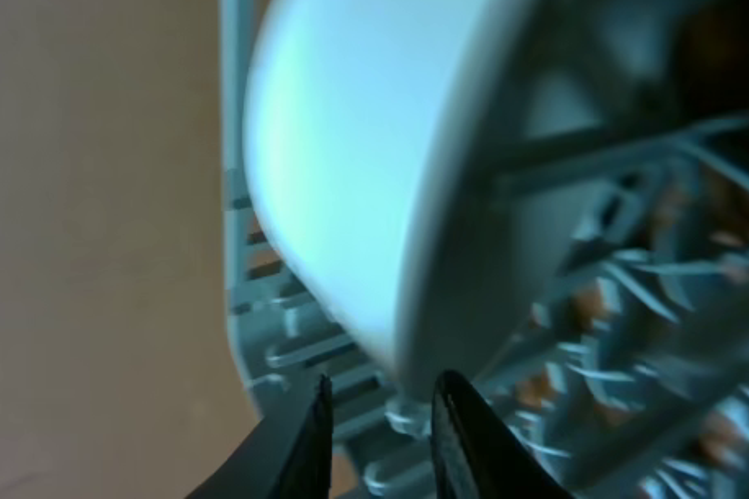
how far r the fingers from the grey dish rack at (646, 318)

5.0 inches

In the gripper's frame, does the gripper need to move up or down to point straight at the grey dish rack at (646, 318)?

down

